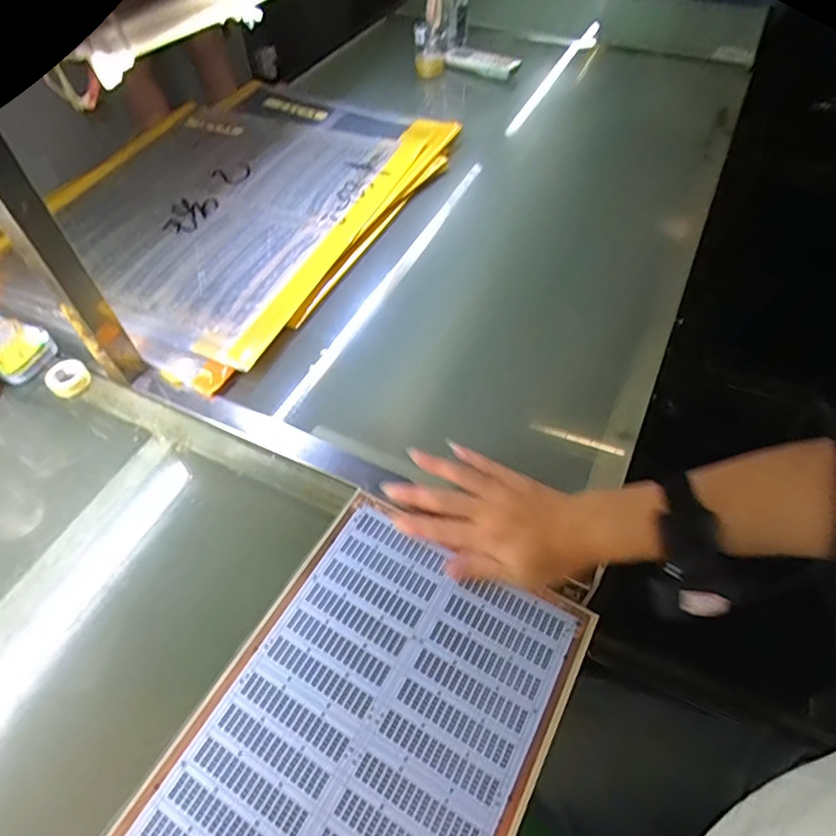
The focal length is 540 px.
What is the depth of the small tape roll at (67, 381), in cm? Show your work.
Endpoints: (51, 392), (84, 364)
Actual size ≈ 4.6 cm
Apparent size = √((84 - 51)² + (392 - 364)²) = 43 px
Depth = focal length × actual size / apparent size = 540 × 4.6 / 43 = 57.8 cm
